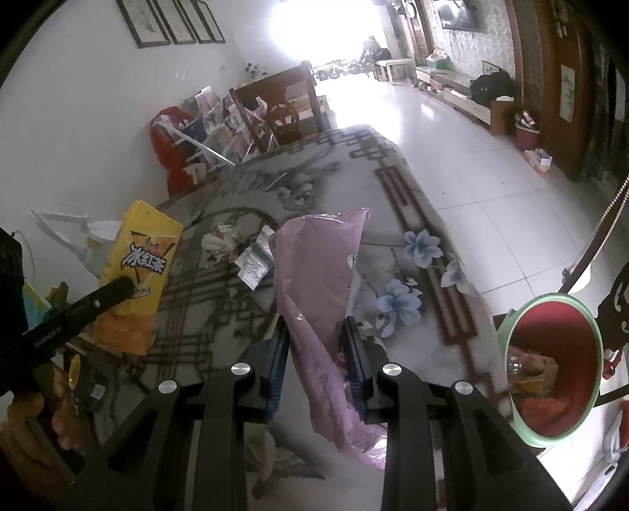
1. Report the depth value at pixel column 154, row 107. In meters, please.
About 0.872 meters
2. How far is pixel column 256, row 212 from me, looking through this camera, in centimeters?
About 48.8 centimeters
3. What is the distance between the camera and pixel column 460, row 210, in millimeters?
About 1263 millimeters
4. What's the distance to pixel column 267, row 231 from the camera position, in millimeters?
About 351 millimeters
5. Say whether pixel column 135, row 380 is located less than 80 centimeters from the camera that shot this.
Yes
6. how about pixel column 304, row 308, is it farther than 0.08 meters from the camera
Yes
